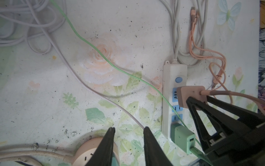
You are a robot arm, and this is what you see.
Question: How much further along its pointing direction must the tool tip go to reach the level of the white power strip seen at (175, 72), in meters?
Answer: roughly 0.141 m

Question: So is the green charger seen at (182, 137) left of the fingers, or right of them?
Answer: right

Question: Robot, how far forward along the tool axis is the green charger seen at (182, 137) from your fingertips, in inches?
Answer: roughly 2.5 in

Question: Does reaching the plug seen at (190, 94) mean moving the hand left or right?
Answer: right

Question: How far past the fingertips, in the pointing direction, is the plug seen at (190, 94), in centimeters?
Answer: roughly 8.8 cm

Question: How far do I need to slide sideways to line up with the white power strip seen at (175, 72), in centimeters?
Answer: 11.0 cm right

